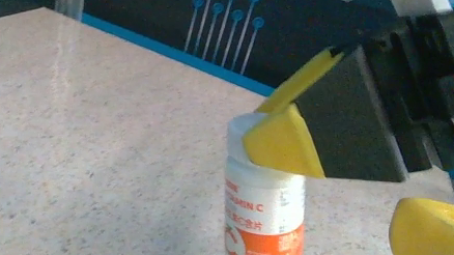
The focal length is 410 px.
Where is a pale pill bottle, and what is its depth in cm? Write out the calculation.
Position in the image: (264, 198)
Edge pixels: (225, 195), (303, 197)
Size in pixels = sqrt((303 - 225)^2 + (197 - 195)^2) = 78 px
True size: about 4.1 cm
Distance = focal length * true size / size in pixels = 410 * 4.1 / 78 = 21.6 cm
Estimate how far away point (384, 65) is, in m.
0.172
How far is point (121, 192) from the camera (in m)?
0.370
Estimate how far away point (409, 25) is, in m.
0.174
